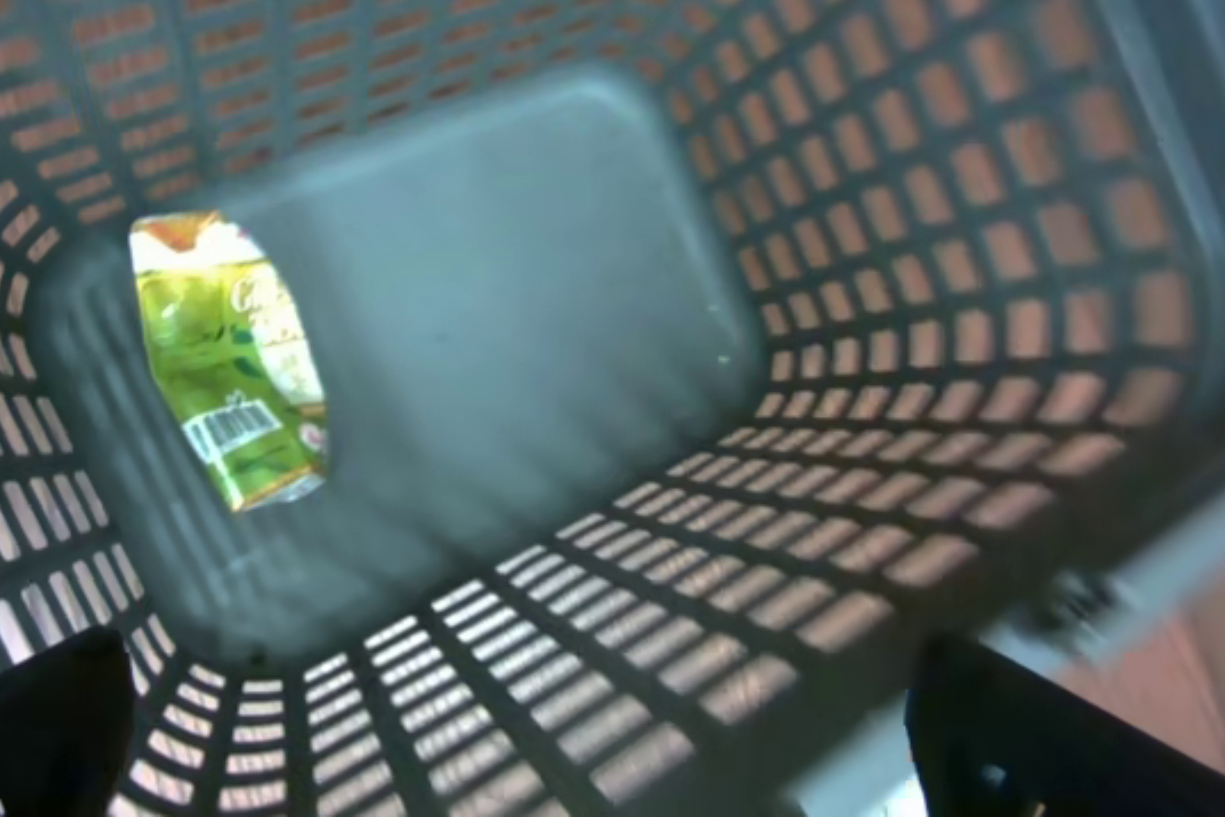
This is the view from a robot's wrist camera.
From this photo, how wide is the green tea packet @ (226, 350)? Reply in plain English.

The estimated width of the green tea packet @ (226, 350) is 7.2 cm.

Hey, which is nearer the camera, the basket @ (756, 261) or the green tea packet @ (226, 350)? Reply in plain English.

When the basket @ (756, 261) and the green tea packet @ (226, 350) are compared by distance to the camera, the closer is the green tea packet.

